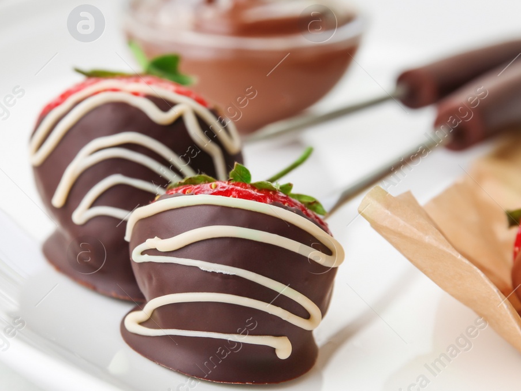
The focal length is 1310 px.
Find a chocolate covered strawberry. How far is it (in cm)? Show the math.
Location: (120, 163)
Endpoints: (55, 267), (177, 58)
Apparent size = sqrt((177 - 55)^2 + (267 - 58)^2) = 242 px
Actual size: about 4.9 cm
Distance = focal length * actual size / apparent size = 1310 * 4.9 / 242 = 26.5 cm
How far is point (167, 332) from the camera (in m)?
0.244
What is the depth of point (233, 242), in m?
0.238
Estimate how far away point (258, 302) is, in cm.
23.8
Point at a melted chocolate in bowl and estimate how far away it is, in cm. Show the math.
Location: (249, 45)
Endpoints: (126, 21), (349, 63)
Apparent size = sqrt((349 - 126)^2 + (63 - 21)^2) = 227 px
Actual size: about 5.9 cm
Distance = focal length * actual size / apparent size = 1310 * 5.9 / 227 = 34.0 cm
